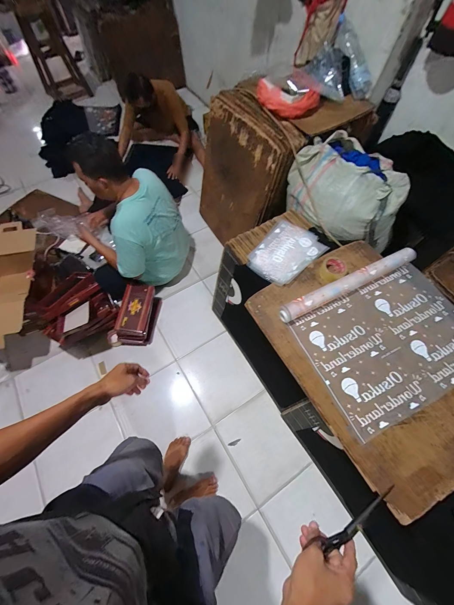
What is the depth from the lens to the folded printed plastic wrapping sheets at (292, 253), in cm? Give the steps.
Opposite edges: (309, 231), (263, 278)
Actual span across the view ≈ 28.4 cm
Span in the image = sqrt((309 - 263)^2 + (278 - 231)^2) = 66 px
Focal length ≈ 250 px
Distance = focal length * actual span / span in the image = 250 * 28.4 / 66 = 107.6 cm
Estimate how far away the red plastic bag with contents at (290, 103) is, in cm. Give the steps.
Opposite edges: (256, 90), (318, 105)
Actual span across the view ≈ 30.7 cm
Span in the image = sqrt((318 - 256)^2 + (105 - 90)^2) = 64 px
Distance = focal length * actual span / span in the image = 250 * 30.7 / 64 = 119.9 cm
